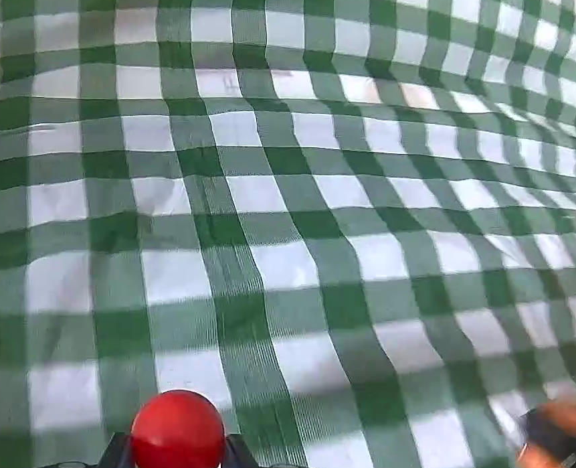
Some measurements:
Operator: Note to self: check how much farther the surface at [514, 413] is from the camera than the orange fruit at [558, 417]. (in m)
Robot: Roughly 0.032 meters farther from the camera.
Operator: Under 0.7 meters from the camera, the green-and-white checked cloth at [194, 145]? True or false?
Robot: True
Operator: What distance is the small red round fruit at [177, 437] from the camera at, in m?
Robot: Its depth is about 0.126 meters.
